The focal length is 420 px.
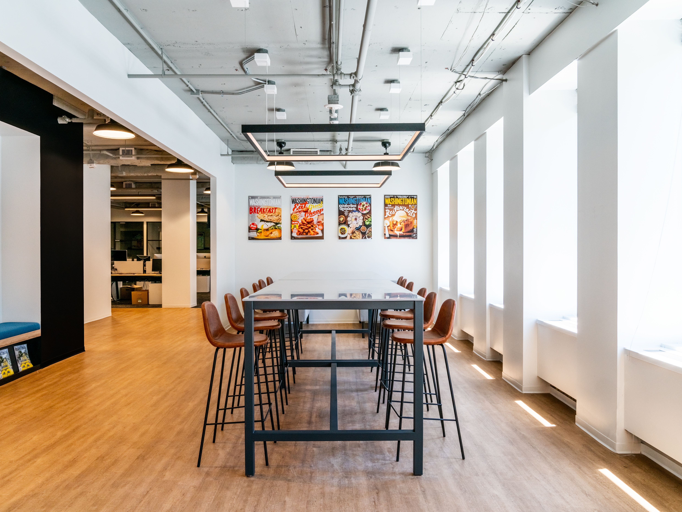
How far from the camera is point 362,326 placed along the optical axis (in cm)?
849

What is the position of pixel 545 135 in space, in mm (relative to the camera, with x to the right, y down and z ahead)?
(2105, -1242, 4400)

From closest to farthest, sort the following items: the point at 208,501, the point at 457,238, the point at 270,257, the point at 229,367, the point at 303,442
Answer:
the point at 208,501, the point at 303,442, the point at 229,367, the point at 457,238, the point at 270,257

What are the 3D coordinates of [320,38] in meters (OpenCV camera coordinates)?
(-0.20, -2.11, 4.13)

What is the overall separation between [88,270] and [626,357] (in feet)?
31.2

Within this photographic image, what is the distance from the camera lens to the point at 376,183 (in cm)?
859

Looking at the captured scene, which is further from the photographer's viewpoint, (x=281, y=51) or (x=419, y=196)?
(x=419, y=196)

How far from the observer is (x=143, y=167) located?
9.58 meters

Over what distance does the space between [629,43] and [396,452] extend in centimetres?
331

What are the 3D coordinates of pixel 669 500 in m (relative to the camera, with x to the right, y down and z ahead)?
(1.85, 1.37, 2.42)

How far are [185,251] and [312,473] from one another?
918 cm

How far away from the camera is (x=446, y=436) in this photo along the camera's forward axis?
10.9 feet

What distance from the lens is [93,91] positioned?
373 cm

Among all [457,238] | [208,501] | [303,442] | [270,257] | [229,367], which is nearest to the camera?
[208,501]

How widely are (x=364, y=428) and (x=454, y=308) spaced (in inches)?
48.0

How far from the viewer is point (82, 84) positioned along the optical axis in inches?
141

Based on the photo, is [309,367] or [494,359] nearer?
[309,367]

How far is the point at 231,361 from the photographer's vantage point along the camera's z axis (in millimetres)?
3858

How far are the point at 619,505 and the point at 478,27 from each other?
383cm

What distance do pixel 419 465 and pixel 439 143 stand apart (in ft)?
22.1

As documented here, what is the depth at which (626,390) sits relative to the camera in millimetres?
2996

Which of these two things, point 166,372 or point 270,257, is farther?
point 270,257

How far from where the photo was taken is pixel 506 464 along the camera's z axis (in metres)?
2.85
